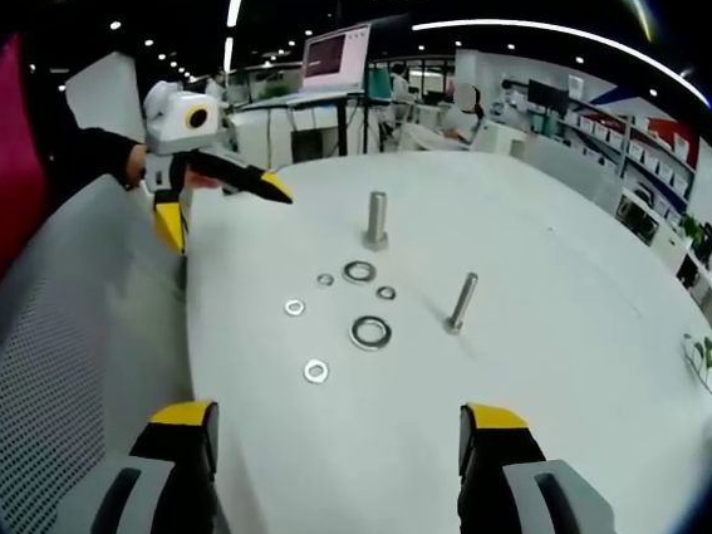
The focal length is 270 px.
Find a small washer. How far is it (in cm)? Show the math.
Pixel: (366, 322)
Opposite edges: (350, 332), (391, 332)
Size in pixels = 391 - 350 = 41 px
Physical size ≈ 3.5 cm
Depth = focal length * physical size / size in pixels = 270 * 3.5 / 41 = 23.0 cm
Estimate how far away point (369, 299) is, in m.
0.25
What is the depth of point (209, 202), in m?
0.46
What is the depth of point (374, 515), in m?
0.12
